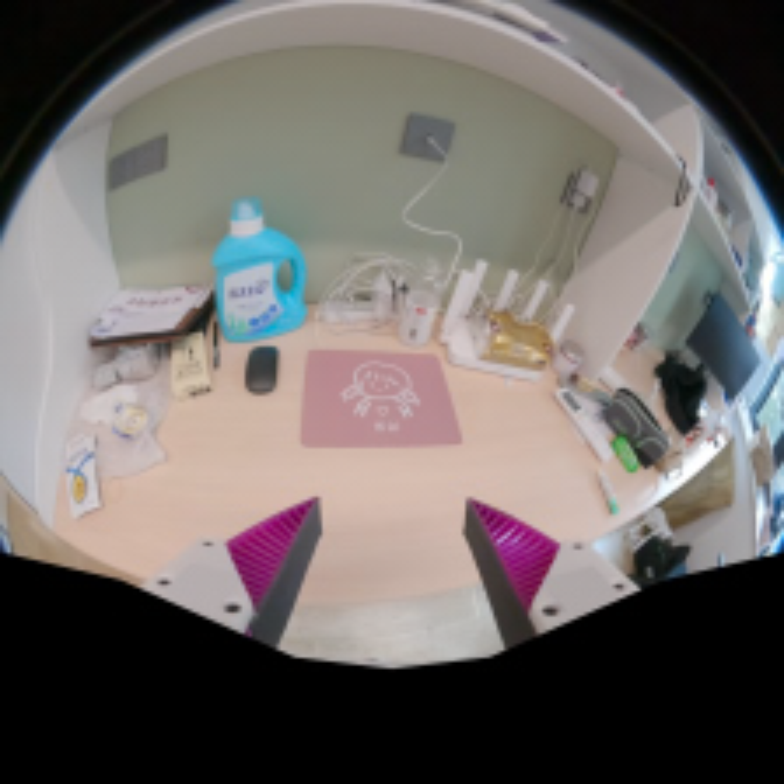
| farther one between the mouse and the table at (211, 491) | the mouse |
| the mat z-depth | 52.8 cm |
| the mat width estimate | 25.9 cm |
